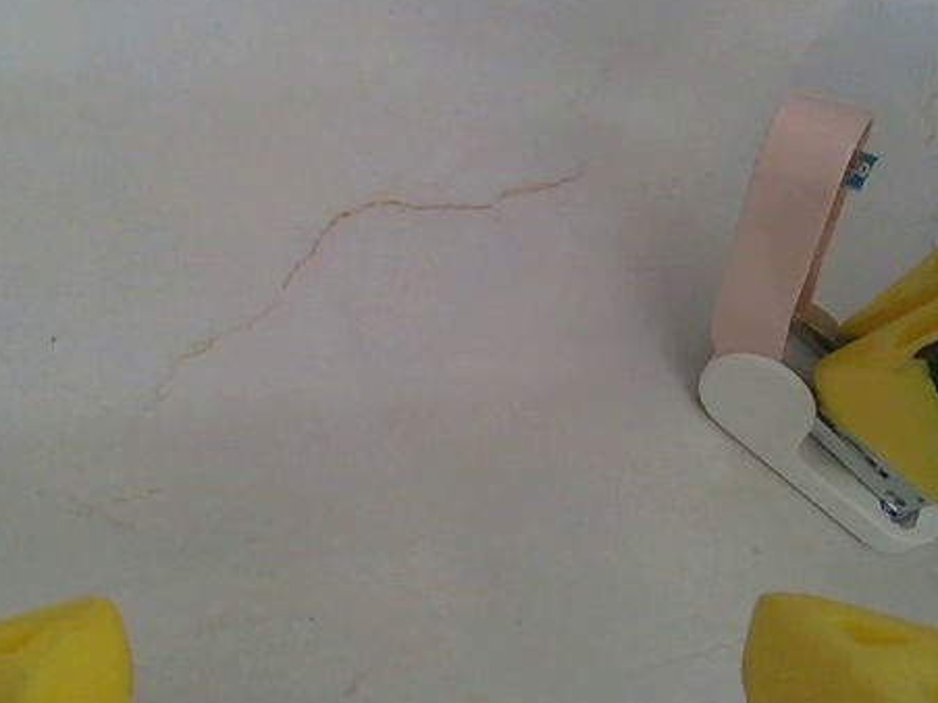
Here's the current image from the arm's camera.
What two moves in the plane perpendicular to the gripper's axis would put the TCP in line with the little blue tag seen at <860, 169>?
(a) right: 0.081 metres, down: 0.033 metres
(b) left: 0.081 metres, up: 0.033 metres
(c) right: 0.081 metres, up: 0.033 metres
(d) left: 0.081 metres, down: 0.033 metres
c
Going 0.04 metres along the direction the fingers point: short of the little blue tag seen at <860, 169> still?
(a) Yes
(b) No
a
